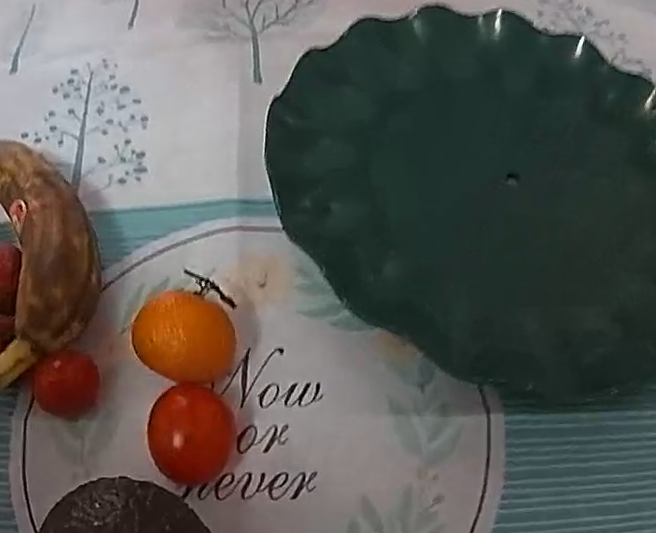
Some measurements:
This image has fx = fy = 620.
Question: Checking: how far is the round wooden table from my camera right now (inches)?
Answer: not in this picture

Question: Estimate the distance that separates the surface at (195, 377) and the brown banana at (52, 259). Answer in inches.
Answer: about 3.1 inches

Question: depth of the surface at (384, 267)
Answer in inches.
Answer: about 10.2 inches

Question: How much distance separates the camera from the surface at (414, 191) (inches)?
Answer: about 11.4 inches

